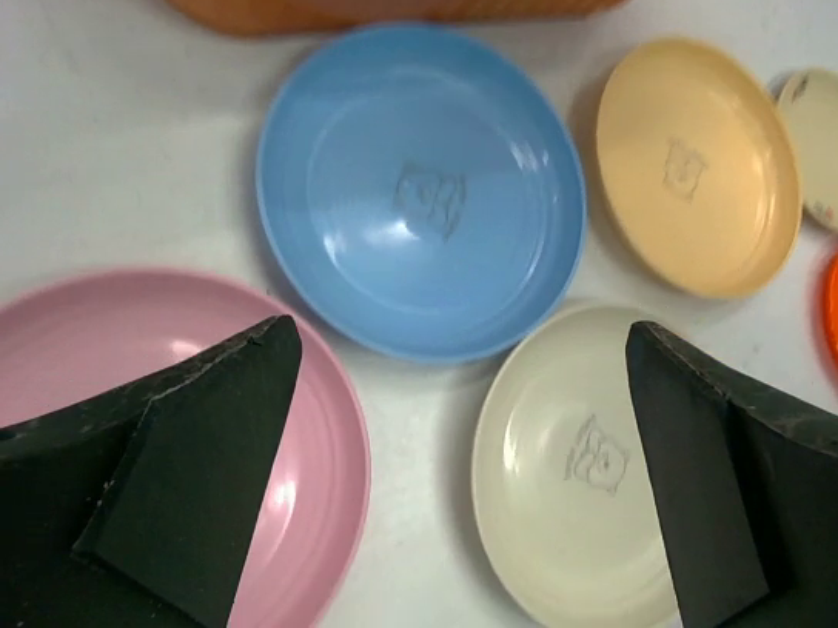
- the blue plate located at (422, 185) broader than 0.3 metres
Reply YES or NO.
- NO.
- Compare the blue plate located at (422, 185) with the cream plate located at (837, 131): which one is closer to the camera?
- The blue plate.
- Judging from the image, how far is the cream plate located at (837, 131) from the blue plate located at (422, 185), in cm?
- 42 centimetres.
